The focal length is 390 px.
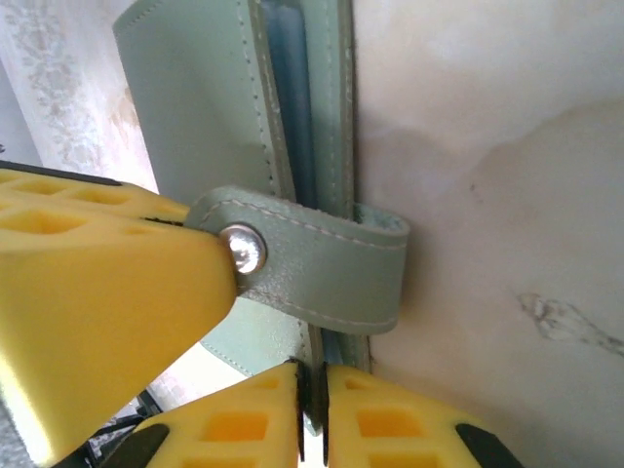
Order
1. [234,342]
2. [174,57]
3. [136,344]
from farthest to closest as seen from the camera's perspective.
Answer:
[234,342] → [174,57] → [136,344]

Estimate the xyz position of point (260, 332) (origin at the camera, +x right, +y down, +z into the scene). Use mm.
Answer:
(-13, 25, 100)

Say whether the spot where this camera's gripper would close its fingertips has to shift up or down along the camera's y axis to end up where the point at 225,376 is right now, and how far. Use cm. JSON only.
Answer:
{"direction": "down", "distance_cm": 3.6}

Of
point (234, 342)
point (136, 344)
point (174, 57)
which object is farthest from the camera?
point (234, 342)

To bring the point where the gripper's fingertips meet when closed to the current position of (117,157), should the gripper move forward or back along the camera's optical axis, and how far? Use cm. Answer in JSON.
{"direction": "forward", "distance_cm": 12.5}

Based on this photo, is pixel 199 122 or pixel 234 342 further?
pixel 234 342

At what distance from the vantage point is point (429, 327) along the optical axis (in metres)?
0.08

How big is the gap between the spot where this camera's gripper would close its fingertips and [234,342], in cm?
3.3

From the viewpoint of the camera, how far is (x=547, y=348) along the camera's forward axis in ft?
0.19

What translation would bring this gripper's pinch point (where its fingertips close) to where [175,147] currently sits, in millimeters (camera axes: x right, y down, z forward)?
(-37, -59, 7)

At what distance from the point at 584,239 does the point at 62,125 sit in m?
0.38

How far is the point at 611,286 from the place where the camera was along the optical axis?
1.95 inches

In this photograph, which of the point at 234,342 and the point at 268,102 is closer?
the point at 268,102

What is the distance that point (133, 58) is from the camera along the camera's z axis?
0.329 feet

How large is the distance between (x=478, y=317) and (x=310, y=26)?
2.34 inches

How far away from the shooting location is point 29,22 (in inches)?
11.32

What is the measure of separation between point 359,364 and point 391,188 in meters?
0.04

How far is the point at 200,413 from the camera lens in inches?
2.65

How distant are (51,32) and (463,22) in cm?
28.9

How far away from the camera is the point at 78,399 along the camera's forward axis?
2.20 inches

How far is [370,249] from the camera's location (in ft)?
0.20

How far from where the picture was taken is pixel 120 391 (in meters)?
0.06

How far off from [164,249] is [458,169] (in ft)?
0.16

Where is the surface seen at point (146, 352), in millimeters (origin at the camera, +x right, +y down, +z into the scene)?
(-27, 19, 62)

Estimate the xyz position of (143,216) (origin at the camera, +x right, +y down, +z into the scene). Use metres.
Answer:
(-0.032, -0.004, 0.074)

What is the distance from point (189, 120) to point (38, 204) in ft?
0.12

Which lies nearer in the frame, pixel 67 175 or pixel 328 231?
pixel 328 231
